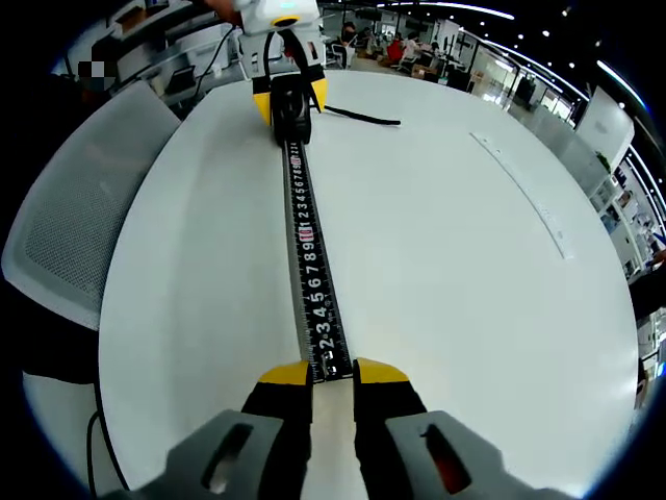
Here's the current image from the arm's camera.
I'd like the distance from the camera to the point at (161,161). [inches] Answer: I'd say 9 inches.
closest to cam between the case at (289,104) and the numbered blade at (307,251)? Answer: The numbered blade is closer.
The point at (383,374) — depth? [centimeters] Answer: The point at (383,374) sits about 9 centimeters away.
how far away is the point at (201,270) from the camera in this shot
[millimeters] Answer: Roughly 157 millimeters.
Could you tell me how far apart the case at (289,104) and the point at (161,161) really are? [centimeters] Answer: 23 centimeters or so.
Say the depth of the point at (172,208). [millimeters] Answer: That's 189 millimeters.
